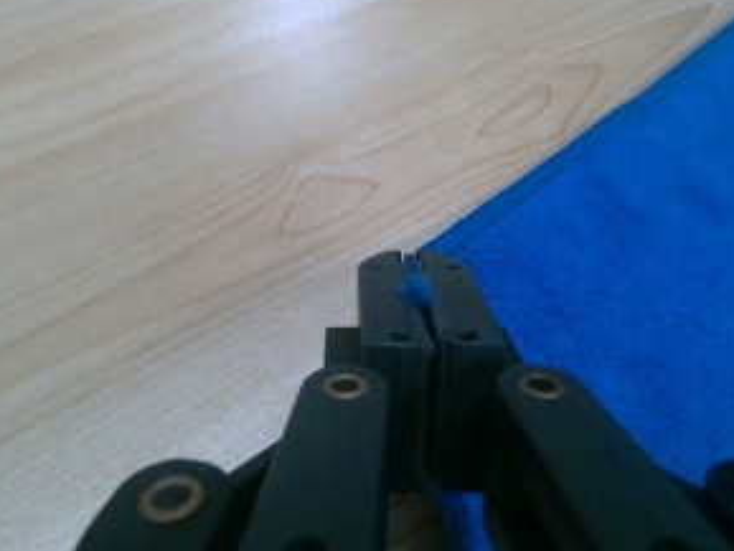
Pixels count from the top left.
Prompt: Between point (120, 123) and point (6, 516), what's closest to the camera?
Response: point (6, 516)

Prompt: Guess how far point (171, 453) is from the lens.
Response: 11.0 centimeters

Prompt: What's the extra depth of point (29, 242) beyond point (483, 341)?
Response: 4.7 centimeters

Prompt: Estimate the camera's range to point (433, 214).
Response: 14.8 centimeters

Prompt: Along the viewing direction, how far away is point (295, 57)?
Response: 16.9 centimeters

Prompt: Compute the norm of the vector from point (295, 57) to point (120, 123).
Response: 5.7 centimeters

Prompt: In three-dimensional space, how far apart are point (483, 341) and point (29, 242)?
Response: 10.8 centimeters

